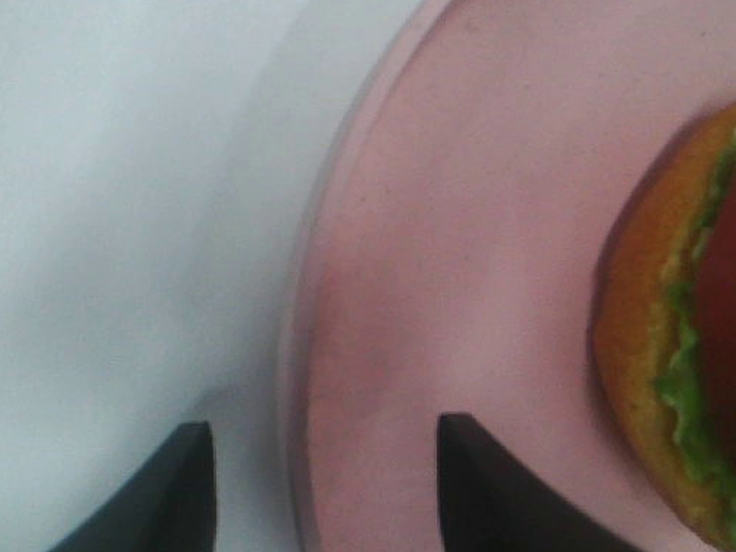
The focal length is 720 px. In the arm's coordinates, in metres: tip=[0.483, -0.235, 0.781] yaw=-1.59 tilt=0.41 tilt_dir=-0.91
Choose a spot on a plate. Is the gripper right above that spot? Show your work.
Plate: pixel (533, 89)
Going straight down, the gripper lands at: (267, 414)
Gap right in the picture ~ 0.060 m
Gap up in the picture ~ 0.069 m
Picture right, in the arm's axes = (cos(yaw), sin(yaw)) = (cos(-1.59), sin(-1.59)) = (-0.019, -1.000)
Picture up, in the arm's axes = (-sin(yaw), cos(yaw)) = (1.000, -0.019)
Move = gap right * picture right + gap up * picture up = 0.060 * (-0.019, -1.000) + 0.069 * (1.000, -0.019) = (0.068, -0.061) m
New position = tip + move = (0.483, -0.235) + (0.068, -0.061) = (0.551, -0.296) m
Distance to move = sqrt(0.068**2 + (-0.061)**2) = 0.091 m
Lined up (within 0.02 m)? 0.091 >= 0.02, so no
